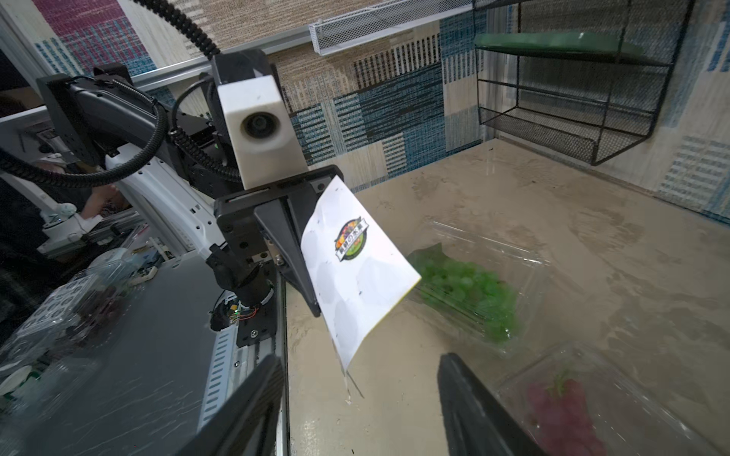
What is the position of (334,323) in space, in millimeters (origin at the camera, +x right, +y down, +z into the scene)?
(-13, 44, 123)

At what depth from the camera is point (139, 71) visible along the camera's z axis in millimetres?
559

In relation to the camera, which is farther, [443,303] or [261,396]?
[443,303]

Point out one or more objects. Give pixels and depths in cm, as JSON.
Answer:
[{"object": "red-grape punnet", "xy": [572, 399], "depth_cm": 26.5}, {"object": "green-grape punnet", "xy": [466, 284], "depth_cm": 38.0}]

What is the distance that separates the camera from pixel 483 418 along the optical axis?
0.07 meters

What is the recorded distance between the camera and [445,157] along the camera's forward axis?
2.850ft

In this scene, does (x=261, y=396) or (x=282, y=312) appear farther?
(x=282, y=312)

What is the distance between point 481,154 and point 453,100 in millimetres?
175

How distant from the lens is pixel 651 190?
49.8 cm

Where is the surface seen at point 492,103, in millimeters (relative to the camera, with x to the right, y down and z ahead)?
(401, -346, 776)

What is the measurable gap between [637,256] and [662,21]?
1.141 ft

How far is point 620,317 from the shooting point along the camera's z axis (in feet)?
1.11

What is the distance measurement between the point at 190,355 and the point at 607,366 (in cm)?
63.4

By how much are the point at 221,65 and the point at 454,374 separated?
0.576 feet

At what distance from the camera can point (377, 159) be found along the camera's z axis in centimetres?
80.6

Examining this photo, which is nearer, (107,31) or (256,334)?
(256,334)

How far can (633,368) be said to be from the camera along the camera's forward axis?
296 mm

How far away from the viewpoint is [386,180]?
790mm
